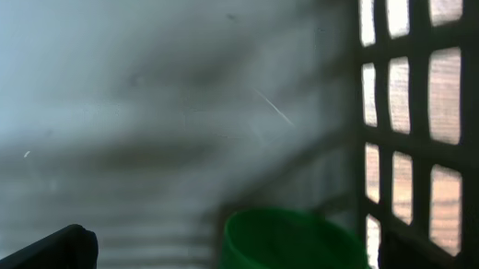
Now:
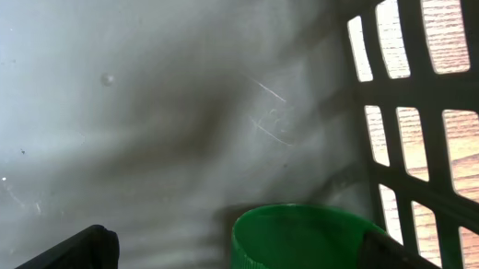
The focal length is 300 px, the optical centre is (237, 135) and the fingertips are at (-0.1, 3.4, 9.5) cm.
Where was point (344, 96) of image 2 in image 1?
[349, 131]
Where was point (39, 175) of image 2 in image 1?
[55, 155]
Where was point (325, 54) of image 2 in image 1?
[338, 90]
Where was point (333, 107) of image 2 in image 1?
[337, 139]
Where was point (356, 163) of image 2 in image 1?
[350, 194]
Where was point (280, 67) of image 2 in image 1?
[293, 95]
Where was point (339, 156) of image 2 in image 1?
[335, 183]
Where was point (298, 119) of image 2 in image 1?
[303, 143]
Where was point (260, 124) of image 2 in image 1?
[266, 141]
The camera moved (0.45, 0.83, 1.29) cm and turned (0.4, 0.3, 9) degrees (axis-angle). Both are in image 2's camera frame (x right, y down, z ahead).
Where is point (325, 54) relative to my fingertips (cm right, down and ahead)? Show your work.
Same point in image 1: (338, 90)
Lens distortion: small
With the camera's turn undone = (338, 90) rotated by (-0.4, -0.3, -9) degrees = (328, 77)
Parallax in y = 77 - 54 = 23 px
Pixels from centre = 77 - 135 = -58 px
Depth = (focal length * move down - pixels from centre * move ahead) / parallax = (300 * 0.83 - (-58) * 1.29) / 23 = (249 - (-74.82)) / 23 = 323.82 / 23 = 14.1 cm
Right of the camera = (x - centre x) * depth / focal length = (325 - 237) * 14.1 / 300 = 4.1 cm
Down from the camera = (y - centre y) * depth / focal length = (54 - 135) * 14.1 / 300 = -3.8 cm
From the fingertips = (right, down, depth) - fingertips = (4.1, -3.8, 14.1) - (-0.1, 3.4, 9.5) = (4.2, -7.2, 4.6) cm
Would the fingertips close on that exact spot? no
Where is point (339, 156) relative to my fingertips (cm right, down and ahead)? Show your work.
Same point in image 1: (335, 183)
Lens distortion: small, but there's too little parallax to triangulate reliably
Depth ≈ 15.7 cm
Right of the camera = (x - centre x) * depth / focal length = (339 - 237) * 15.7 / 300 = 5.3 cm
Down from the camera = (y - centre y) * depth / focal length = (156 - 135) * 15.7 / 300 = 1.1 cm
From the fingertips = (right, down, depth) - fingertips = (5.3, 1.1, 15.7) - (-0.1, 3.4, 9.5) = (5.4, -2.3, 6.2) cm
Would the fingertips close on that exact spot? no
